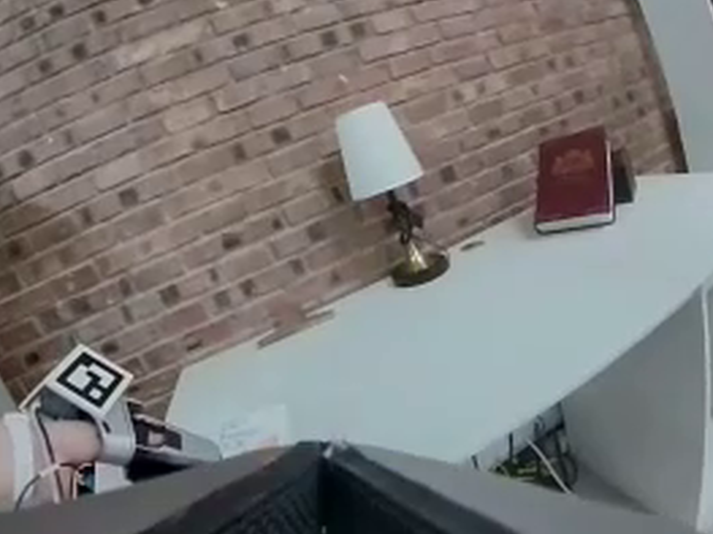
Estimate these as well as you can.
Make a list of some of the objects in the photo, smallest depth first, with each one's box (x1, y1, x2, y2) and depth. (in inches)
1. dark red book: [534, 127, 615, 233]; 29.9 in
2. white table lamp: [336, 103, 450, 287]; 30.9 in

